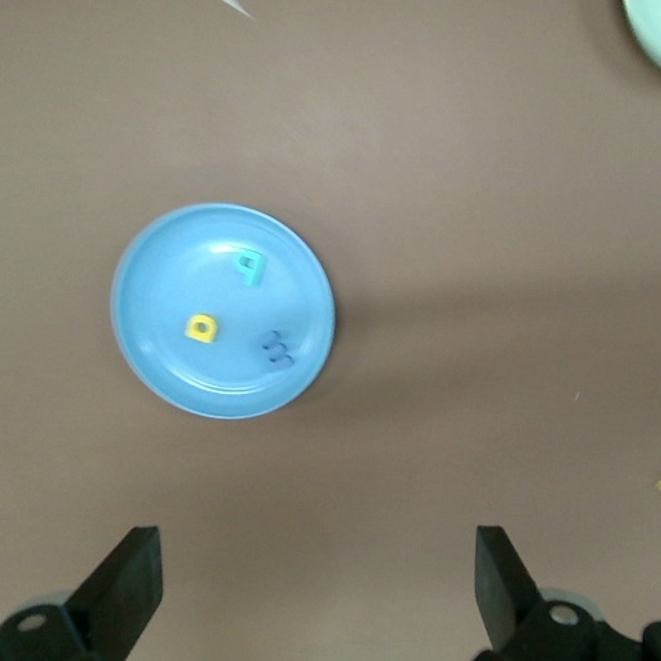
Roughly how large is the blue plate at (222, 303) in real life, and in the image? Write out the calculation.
True size ≈ 20.1 cm
Edges: (112, 311), (333, 311)
Size in pixels = 333 − 112 = 221 px
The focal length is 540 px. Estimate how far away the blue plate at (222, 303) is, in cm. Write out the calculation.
Distance = focal length × true size / size in pixels = 540 × 20.1 / 221 = 49.1 cm
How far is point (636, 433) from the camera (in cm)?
54.5
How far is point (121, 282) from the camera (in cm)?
47.9
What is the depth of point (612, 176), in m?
0.486
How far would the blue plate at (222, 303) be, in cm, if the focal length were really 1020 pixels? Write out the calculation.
Distance = focal length × true size / size in pixels = 1020 × 20.1 / 221 = 92.8 cm
